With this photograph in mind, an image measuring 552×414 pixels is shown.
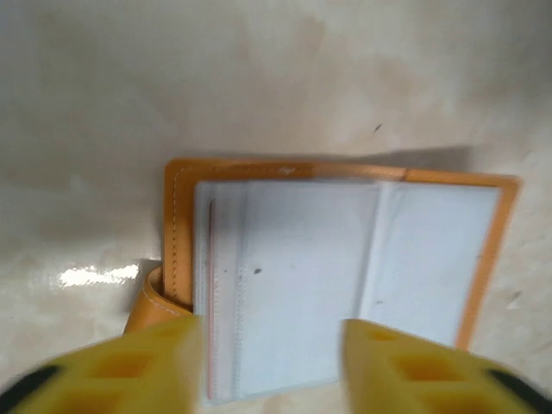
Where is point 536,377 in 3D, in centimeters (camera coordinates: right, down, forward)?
(20.5, 12.9, 25.9)

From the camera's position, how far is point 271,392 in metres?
0.15

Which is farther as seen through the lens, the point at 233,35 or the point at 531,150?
the point at 531,150

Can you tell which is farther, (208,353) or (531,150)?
(531,150)

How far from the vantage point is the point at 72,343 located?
12.5 centimetres

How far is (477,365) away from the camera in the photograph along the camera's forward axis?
0.07m

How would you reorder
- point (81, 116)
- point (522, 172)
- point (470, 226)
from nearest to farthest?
point (81, 116) < point (470, 226) < point (522, 172)

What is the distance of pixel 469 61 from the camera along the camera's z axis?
154 millimetres

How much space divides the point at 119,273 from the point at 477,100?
0.580 ft

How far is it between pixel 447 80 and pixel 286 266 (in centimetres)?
11.0

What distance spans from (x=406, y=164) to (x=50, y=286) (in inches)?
6.03

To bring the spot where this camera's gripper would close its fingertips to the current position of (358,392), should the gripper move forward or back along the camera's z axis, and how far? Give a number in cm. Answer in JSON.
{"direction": "back", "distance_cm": 2.0}

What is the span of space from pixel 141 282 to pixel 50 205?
0.04m

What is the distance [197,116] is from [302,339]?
104mm

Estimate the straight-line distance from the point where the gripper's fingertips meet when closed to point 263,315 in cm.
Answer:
4.7

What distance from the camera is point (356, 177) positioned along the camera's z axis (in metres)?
0.14

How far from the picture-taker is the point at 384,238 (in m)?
0.15

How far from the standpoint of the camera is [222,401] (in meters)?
0.14

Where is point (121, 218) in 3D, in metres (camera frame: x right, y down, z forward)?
(-0.052, 0.003, 0.119)

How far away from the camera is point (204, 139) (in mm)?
121

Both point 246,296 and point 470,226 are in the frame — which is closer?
point 246,296

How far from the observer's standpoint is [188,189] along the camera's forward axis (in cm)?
11.9

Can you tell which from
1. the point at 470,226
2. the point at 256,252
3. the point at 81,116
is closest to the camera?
the point at 81,116

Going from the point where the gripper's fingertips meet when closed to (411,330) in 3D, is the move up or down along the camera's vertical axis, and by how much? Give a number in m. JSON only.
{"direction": "down", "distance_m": 0.028}

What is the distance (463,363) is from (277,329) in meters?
0.09

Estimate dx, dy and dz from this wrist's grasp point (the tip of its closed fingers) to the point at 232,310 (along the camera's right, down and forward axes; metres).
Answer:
(-0.016, 0.006, 0.040)

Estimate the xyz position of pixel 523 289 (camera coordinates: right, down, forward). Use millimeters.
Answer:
(167, 52, 220)
